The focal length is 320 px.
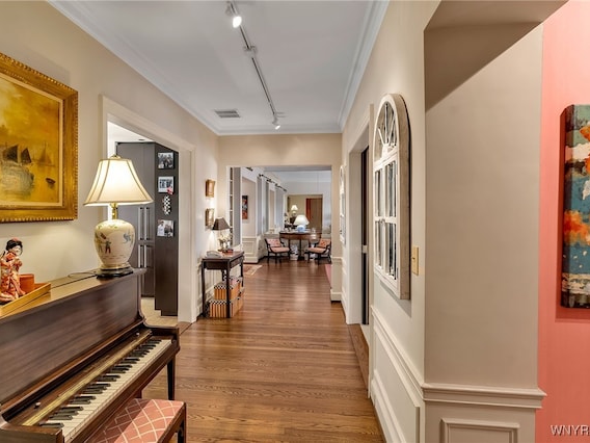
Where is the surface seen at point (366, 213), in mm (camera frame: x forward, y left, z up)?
(4322, -938, 104)

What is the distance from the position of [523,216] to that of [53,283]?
2359 mm

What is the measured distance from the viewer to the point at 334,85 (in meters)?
3.62

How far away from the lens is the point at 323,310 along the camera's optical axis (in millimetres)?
4987

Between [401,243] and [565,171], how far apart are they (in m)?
0.76

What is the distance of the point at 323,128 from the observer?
524cm

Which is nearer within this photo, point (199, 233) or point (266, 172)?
point (199, 233)

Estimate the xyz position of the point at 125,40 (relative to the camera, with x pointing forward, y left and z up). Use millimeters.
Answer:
(2527, 1369, 1459)

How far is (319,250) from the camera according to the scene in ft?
32.7

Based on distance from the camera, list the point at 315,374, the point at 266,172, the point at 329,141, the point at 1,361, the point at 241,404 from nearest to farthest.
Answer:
the point at 1,361 < the point at 241,404 < the point at 315,374 < the point at 329,141 < the point at 266,172

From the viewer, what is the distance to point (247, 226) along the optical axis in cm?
1005

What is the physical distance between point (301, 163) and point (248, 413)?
3818 millimetres

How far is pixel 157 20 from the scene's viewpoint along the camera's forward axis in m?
2.31

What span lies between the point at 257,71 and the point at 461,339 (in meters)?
2.87

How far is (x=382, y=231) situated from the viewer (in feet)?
6.95

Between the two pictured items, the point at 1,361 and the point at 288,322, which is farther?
the point at 288,322

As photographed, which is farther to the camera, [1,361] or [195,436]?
[195,436]

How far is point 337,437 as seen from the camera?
220 cm

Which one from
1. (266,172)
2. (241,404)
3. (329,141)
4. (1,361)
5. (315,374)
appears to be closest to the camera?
(1,361)

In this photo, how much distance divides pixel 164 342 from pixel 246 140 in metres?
3.97

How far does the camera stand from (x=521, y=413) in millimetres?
1394

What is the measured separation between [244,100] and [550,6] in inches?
128

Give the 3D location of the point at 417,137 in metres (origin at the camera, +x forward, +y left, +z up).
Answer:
(1.52, -0.56, 0.39)
